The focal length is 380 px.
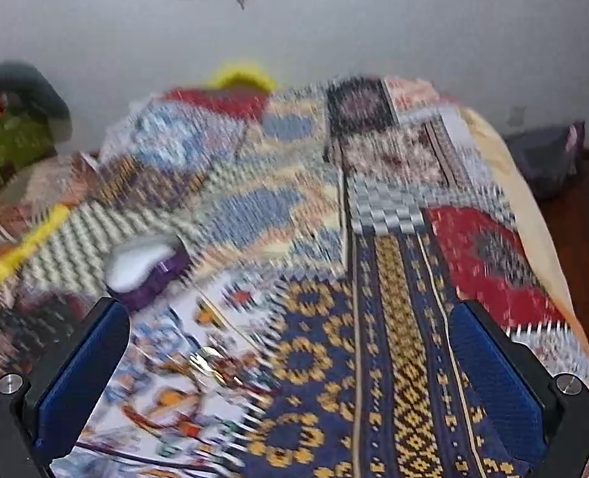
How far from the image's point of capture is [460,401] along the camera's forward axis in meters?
0.214

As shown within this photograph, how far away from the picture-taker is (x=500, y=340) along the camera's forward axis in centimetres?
9.0

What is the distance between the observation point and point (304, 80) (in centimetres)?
144.0

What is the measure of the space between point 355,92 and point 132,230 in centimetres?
58.8

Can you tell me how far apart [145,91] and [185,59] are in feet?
0.796

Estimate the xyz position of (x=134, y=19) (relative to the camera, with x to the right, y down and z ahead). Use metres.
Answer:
(-0.667, -0.896, 1.283)

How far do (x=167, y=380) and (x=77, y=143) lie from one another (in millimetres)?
1820

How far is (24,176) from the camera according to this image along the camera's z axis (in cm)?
105.2

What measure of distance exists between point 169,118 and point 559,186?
4.686 feet

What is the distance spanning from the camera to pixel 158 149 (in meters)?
0.660

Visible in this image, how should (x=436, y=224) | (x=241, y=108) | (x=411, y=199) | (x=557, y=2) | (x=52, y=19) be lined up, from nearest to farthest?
1. (x=436, y=224)
2. (x=411, y=199)
3. (x=241, y=108)
4. (x=557, y=2)
5. (x=52, y=19)

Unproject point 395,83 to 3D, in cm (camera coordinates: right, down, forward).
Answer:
(23.2, -34.7, 78.3)

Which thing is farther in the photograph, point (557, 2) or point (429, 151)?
point (557, 2)

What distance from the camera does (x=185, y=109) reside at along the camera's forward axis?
74.7 centimetres

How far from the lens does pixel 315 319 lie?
29.6cm

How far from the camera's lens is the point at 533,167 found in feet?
4.144

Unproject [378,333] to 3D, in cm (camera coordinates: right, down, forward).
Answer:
(6.5, 7.4, 28.3)

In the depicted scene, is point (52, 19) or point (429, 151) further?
point (52, 19)

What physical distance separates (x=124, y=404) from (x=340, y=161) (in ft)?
1.490

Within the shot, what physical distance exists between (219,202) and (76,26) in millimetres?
1456

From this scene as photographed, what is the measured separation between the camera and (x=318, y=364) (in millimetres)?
254

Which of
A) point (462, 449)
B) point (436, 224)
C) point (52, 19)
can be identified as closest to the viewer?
point (462, 449)

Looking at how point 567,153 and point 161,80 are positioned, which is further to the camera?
point 161,80
